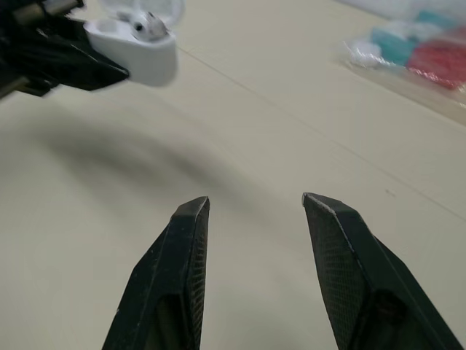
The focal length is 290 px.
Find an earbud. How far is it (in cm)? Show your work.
Pixel: (148, 27)
Endpoints: (132, 26), (165, 26)
Size in the image = 165 - 132 = 33 px
True size: about 1.8 cm
Depth = focal length * true size / size in the image = 290 * 1.8 / 33 = 15.8 cm
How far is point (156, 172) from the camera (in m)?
0.27
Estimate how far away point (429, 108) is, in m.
0.37
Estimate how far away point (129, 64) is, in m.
0.17
